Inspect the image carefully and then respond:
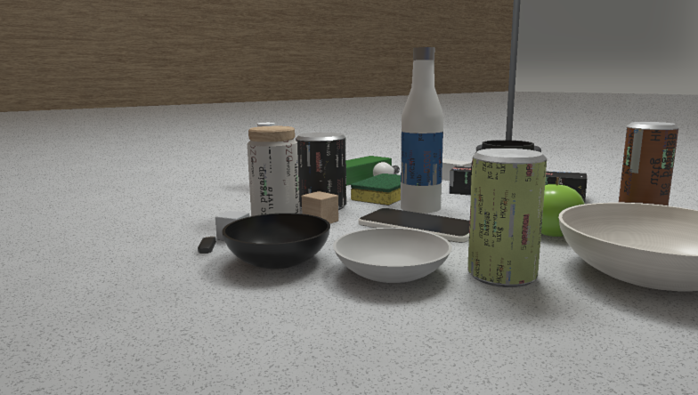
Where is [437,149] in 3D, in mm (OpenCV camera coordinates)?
(125, -67, 710)

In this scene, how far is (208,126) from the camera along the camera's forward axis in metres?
2.067

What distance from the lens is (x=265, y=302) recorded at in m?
0.442

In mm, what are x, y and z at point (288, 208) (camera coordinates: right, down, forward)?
(-81, 15, 669)

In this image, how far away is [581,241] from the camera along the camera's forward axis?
46.2cm

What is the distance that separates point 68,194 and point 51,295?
1.549ft

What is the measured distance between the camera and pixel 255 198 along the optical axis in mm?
666

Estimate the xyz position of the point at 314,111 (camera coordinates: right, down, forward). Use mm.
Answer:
(-197, -496, 2892)

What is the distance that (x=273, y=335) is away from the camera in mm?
386

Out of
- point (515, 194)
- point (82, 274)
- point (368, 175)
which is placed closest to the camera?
point (515, 194)

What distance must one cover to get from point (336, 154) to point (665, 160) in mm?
408

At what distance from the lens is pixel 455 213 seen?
2.373ft

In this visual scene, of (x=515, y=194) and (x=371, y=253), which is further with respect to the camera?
(x=371, y=253)

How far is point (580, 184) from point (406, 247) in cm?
36.4

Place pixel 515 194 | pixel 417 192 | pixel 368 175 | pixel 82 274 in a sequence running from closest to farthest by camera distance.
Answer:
pixel 515 194 < pixel 82 274 < pixel 417 192 < pixel 368 175

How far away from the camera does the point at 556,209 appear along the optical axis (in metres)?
0.582

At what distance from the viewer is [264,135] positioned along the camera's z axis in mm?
642

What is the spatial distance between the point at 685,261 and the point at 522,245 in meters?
0.124

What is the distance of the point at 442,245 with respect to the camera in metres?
0.513

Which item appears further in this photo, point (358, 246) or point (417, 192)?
point (417, 192)

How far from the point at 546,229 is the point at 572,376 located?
291 mm

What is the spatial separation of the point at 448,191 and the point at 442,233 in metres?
0.264

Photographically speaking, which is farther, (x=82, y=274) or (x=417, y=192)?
(x=417, y=192)
